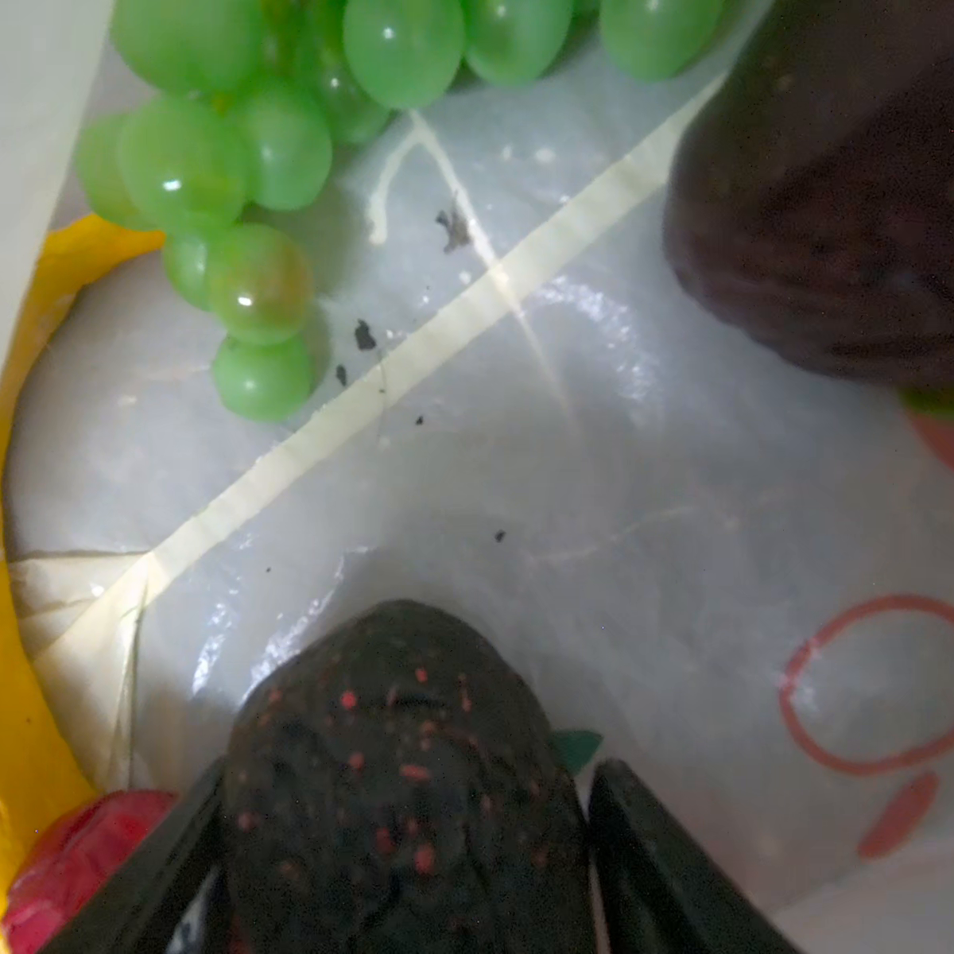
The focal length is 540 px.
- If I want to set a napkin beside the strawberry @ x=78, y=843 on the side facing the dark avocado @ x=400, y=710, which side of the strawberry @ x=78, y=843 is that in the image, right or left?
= right
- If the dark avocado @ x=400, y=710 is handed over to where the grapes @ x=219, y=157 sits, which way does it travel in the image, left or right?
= left
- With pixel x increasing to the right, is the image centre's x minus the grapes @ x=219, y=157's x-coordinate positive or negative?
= positive
